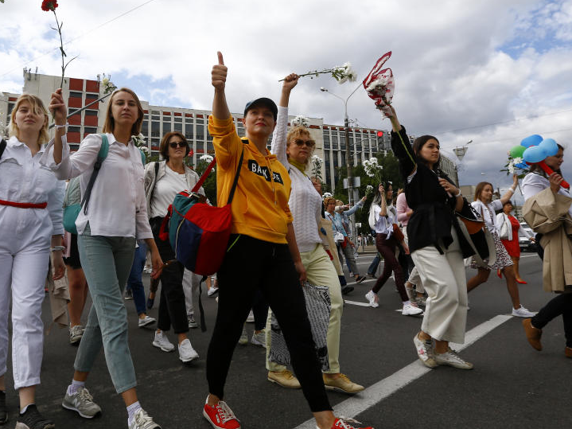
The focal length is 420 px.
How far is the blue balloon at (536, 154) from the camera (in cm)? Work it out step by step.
Endpoints: (522, 155), (547, 155)
Real size ≈ 22.0 cm
Apparent size = 547 − 522 = 25 px
Depth = focal length × real size ÷ apparent size = 420 × 22.0 ÷ 25 = 369.6 cm
